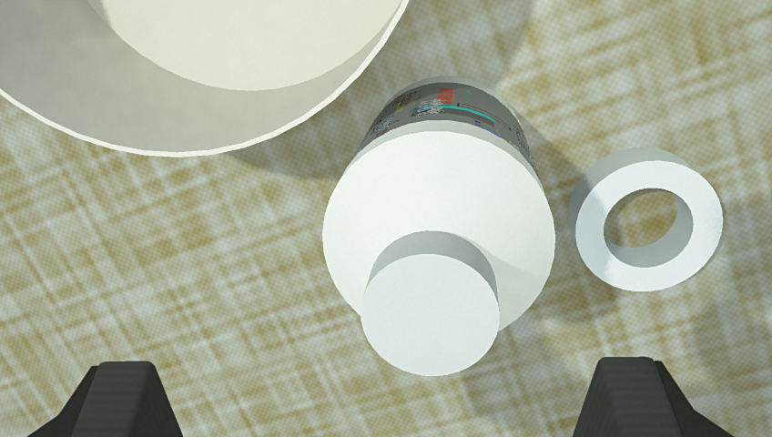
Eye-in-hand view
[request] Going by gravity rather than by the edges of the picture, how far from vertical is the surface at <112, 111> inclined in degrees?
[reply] 2
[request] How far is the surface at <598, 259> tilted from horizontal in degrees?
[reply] 0
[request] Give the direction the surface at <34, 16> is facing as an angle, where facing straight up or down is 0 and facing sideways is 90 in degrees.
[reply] 86
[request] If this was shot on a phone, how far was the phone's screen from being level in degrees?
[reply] 22
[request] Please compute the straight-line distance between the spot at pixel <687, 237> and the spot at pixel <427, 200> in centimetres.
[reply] 13.7
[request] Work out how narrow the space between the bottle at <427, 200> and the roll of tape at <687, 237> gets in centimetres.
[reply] 2.1
